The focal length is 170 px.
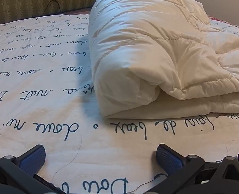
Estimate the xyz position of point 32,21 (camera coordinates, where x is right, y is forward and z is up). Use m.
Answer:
(-0.341, 0.586, 0.311)

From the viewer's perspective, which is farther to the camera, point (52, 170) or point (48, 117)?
point (48, 117)

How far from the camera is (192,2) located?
0.306 m

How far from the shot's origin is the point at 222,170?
0.075m

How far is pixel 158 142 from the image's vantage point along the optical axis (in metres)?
0.171

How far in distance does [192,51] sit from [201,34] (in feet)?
0.207

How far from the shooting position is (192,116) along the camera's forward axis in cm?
20.0

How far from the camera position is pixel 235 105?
0.634ft

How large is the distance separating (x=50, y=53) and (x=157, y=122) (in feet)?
0.828

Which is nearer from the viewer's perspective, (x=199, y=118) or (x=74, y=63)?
(x=199, y=118)

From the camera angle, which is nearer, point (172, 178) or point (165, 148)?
point (172, 178)

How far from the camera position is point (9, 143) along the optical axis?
0.148m

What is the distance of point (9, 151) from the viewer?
5.54 inches

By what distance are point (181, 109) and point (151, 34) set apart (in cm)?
9.0

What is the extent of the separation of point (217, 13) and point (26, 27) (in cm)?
197.6

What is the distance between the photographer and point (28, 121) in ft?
0.576

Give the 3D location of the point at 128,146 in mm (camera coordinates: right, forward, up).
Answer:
(9, 165, -48)

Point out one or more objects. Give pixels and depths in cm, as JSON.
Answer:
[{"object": "cream quilted garment", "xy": [160, 50], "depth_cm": 16.9}]
